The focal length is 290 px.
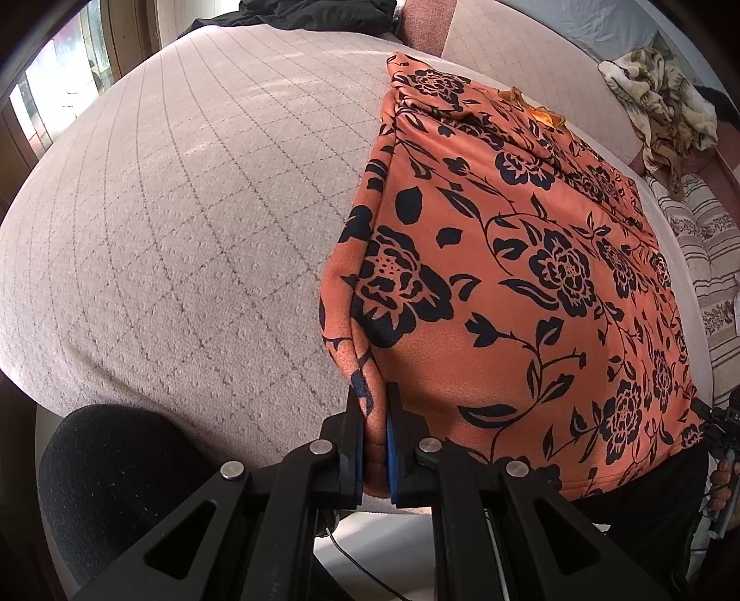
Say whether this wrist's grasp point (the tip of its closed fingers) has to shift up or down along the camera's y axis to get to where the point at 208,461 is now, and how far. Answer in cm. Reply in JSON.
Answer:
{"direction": "down", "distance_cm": 3.4}

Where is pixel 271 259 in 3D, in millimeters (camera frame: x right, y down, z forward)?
(-50, -29, 137)

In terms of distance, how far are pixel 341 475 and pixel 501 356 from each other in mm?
108

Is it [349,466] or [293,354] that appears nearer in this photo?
[349,466]

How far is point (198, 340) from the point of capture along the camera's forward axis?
11.9cm

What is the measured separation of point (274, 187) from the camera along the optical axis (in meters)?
0.15

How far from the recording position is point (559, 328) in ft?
0.51

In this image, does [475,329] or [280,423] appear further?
[475,329]

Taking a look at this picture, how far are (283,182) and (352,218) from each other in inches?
2.21

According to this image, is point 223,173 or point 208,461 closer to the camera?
point 208,461

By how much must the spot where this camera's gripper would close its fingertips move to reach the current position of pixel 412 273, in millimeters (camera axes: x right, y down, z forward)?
(22, -57, 13)

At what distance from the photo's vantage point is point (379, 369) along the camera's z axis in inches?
4.82

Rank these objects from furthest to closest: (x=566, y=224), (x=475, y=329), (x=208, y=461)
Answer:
(x=566, y=224) > (x=475, y=329) > (x=208, y=461)

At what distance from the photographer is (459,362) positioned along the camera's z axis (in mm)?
132

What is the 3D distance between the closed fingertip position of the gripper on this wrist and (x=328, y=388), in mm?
19

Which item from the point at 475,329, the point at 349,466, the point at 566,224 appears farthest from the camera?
the point at 566,224

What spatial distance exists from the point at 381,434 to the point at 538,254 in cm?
16.4

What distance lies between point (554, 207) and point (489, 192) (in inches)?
2.96

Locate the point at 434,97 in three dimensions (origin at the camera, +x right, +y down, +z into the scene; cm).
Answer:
(6.8, -22.9, 22.4)

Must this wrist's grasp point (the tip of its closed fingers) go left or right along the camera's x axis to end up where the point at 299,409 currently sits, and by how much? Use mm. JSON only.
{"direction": "left", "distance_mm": 31}

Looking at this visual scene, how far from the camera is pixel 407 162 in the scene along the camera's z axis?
0.18 metres

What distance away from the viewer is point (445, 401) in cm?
12.5

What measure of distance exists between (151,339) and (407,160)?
7.69 inches

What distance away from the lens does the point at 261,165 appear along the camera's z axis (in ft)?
0.52

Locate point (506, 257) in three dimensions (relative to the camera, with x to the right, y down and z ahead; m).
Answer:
(0.089, -0.038, 0.166)

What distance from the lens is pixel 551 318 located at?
0.513 ft
